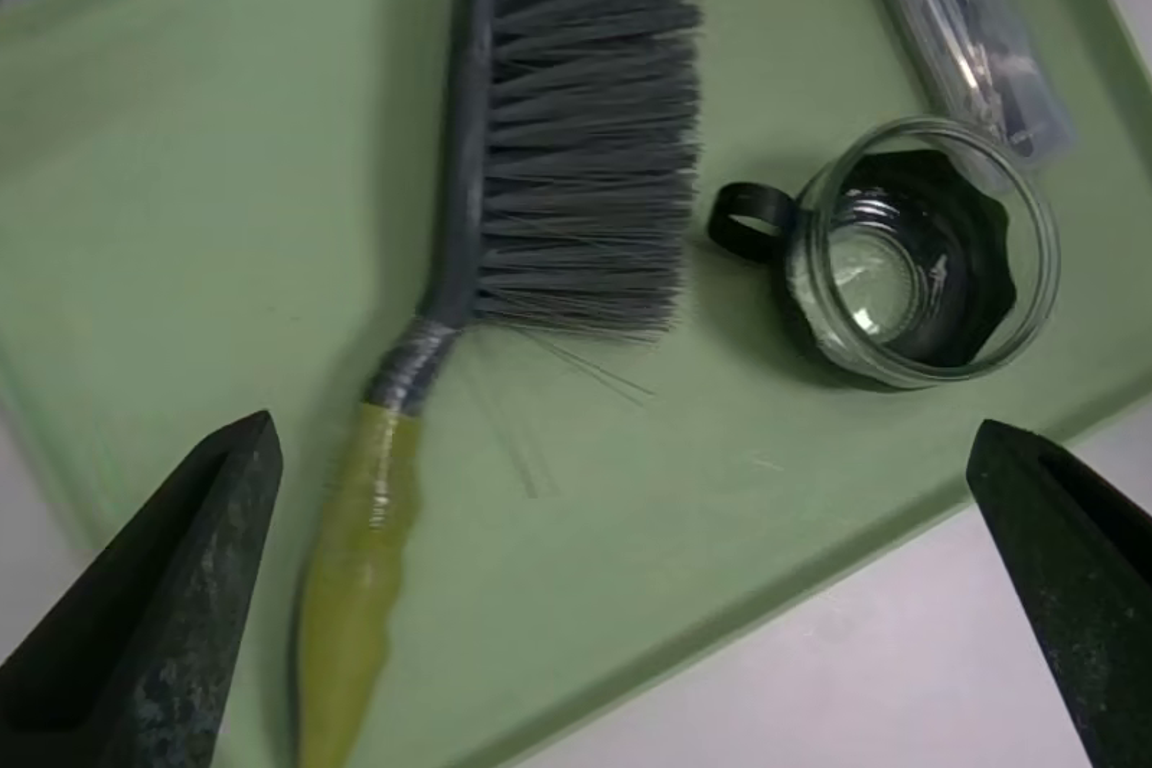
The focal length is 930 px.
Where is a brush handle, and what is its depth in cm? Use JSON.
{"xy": [371, 509], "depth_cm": 25.9}
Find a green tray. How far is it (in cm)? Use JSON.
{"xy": [159, 131], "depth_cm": 28.5}
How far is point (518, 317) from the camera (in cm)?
27.5
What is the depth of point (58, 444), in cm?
27.7
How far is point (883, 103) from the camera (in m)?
0.32
